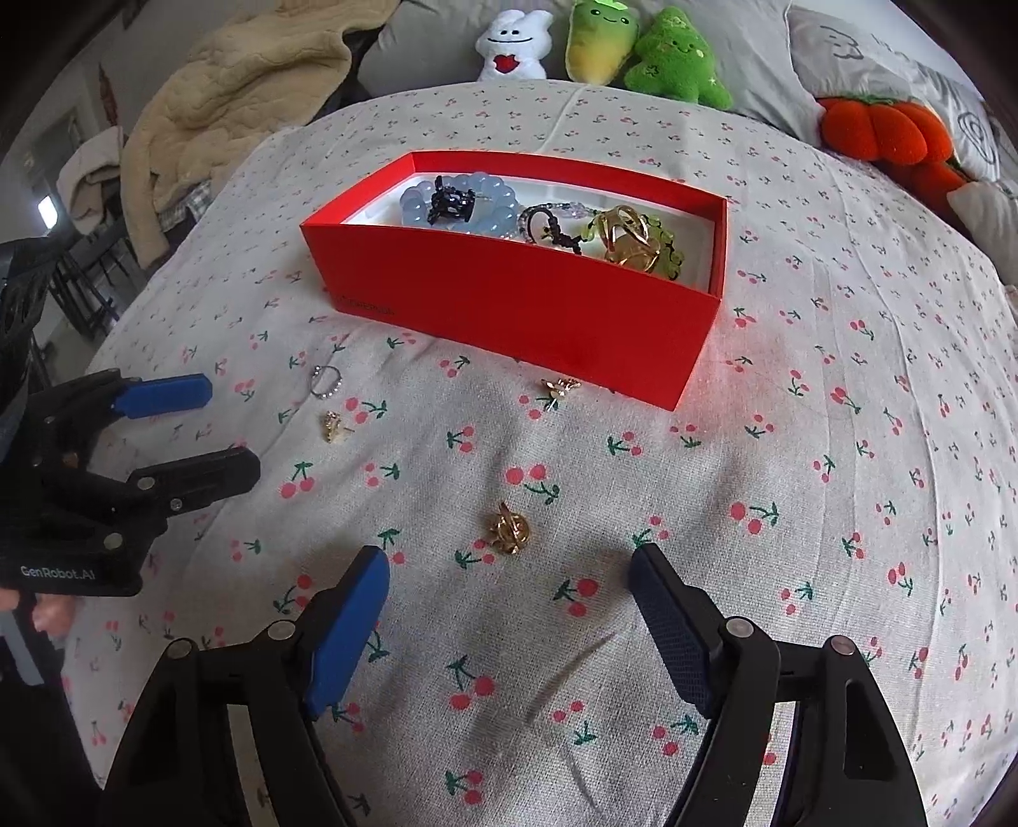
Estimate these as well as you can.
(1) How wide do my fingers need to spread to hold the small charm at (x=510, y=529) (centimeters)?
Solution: 1.3 centimeters
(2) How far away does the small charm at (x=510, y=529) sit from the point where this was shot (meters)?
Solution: 0.123 meters
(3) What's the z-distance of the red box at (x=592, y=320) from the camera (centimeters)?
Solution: 12.4 centimeters
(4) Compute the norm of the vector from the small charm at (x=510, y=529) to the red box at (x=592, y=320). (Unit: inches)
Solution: 2.9 inches
